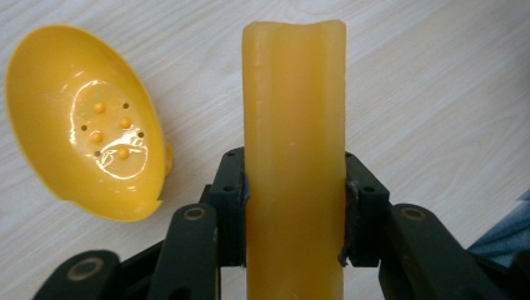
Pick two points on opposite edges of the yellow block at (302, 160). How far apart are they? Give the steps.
True span ≈ 3.1 cm
Endpoints: (245, 161), (343, 160)
Span in pixels = √((343 − 245)² + (161 − 160)²) = 98 px
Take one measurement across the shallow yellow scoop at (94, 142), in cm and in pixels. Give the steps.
True span ≈ 12.7 cm
Endpoints: (38, 29), (134, 220)
Span in pixels = √((134 − 38)² + (220 − 29)²) = 214 px
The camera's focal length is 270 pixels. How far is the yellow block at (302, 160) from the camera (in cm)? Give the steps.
Distance = focal length × true span ÷ span in pixels = 270 × 3.1 ÷ 98 = 8.5 cm
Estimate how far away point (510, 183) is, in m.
0.261
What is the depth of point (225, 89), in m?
0.229
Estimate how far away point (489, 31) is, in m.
0.275
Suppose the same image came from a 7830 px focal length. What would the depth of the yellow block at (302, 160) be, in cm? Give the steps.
Distance = focal length × true span ÷ span in pixels = 7830 × 3.1 ÷ 98 = 247.7 cm
